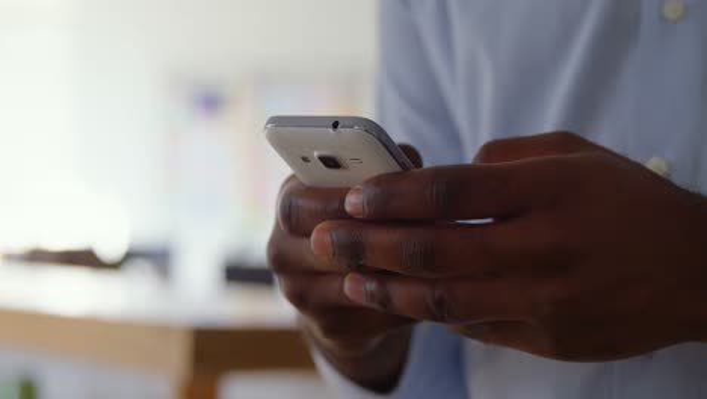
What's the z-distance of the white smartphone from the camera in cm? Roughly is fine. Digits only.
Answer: 71
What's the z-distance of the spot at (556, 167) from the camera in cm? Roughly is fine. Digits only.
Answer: 63
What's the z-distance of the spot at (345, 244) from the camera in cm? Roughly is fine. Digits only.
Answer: 67
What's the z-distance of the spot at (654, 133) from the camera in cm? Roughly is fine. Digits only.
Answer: 79
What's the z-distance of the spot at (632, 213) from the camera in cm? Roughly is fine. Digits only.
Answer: 63
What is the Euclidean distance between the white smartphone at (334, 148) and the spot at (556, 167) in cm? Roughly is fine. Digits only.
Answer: 12
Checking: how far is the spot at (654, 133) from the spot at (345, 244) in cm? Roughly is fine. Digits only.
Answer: 20
